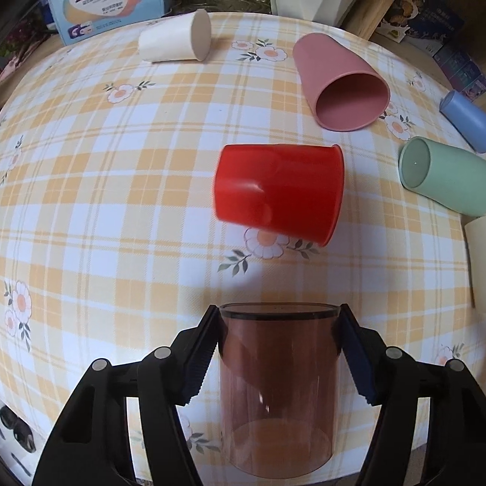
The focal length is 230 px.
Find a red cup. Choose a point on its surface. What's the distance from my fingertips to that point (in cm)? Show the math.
Where the fingertips would meet: pixel (276, 308), depth ≈ 13.1 cm
Red cup: pixel (286, 189), depth ≈ 11.2 cm
Ahead = object depth - fingertip depth = 11.2 - 13.1 = -1.9 cm
Right of the fingertips ≈ 0.5 cm
Down from the fingertips ≈ -6.4 cm
Distance = √(ahead² + right² + down²) = √((-1.9)² + 0.5² + (-6.4)²) = 6.7 cm
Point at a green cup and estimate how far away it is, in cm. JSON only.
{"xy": [448, 174], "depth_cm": 15.4}
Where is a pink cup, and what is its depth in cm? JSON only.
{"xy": [346, 95], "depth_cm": 18.8}
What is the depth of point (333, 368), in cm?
9.3
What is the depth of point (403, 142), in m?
0.21
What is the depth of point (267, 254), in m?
0.16
